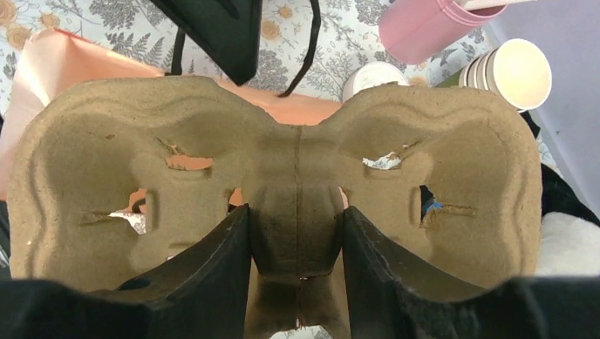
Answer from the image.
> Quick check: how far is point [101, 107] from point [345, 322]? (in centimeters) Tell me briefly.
I'd say 12.1 cm.
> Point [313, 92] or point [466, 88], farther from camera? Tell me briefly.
Point [313, 92] is the more distant one.
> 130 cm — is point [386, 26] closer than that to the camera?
yes
